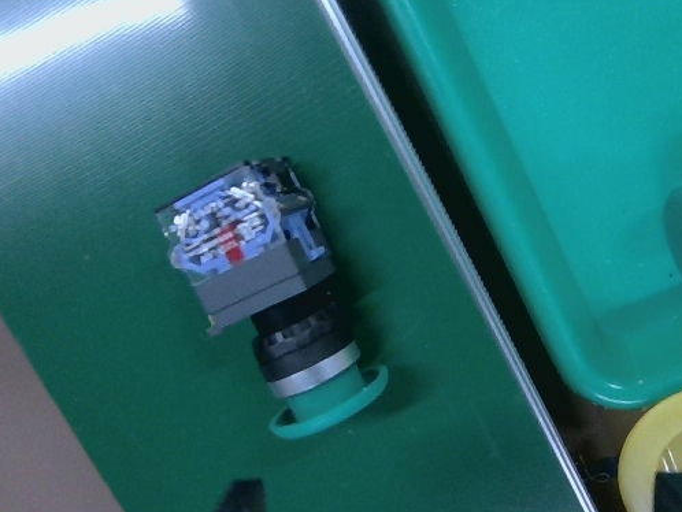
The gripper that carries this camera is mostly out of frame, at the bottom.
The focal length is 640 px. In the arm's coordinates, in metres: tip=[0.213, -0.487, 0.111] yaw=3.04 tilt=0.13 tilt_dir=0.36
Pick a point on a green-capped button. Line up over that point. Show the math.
Green-capped button: pixel (269, 318)
Spot straight below the gripper: (461, 417)
Error right in the picture ≈ -0.054 m
Error up in the picture ≈ 0.039 m
Picture right, in the arm's axes = (cos(yaw), sin(yaw)) = (cos(3.04), sin(3.04)) = (-0.995, 0.101)
Picture up, in the arm's axes = (-sin(yaw), cos(yaw)) = (-0.101, -0.995)
Move = error right × picture right + error up × picture up = -0.054 × (-0.995, 0.101) + 0.039 × (-0.101, -0.995) = (0.050, -0.044) m
Target = tip + move = (0.213, -0.487) + (0.050, -0.044) = (0.263, -0.531) m
Length of the move = √(0.050² + (-0.044)²) = 0.067 m
Lined up before the move (within 0.02 m)? 0.067 ≥ 0.02, so no
